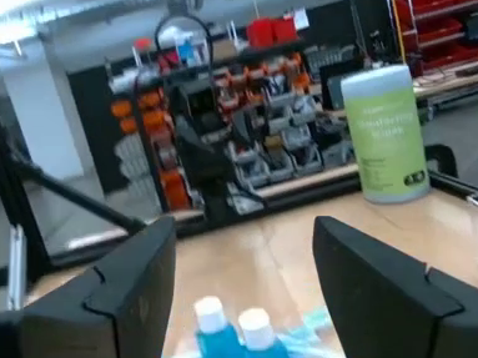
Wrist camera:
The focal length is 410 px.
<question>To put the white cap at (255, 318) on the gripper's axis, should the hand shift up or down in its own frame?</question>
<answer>For pointing at the white cap at (255, 318), the required vertical shift in the gripper's own frame is down.</answer>
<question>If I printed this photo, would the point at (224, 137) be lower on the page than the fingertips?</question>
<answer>No.</answer>
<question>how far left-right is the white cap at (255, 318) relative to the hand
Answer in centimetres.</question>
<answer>For the fingers to line up with the white cap at (255, 318), the hand should shift 2.7 cm right.</answer>
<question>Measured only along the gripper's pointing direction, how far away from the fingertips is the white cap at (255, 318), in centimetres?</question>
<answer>Only counting the approach direction, the white cap at (255, 318) is forward of the fingertip plane by 14.8 cm.</answer>
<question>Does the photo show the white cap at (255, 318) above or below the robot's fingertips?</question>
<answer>In the photo, the white cap at (255, 318) is below the robot's fingertips.</answer>
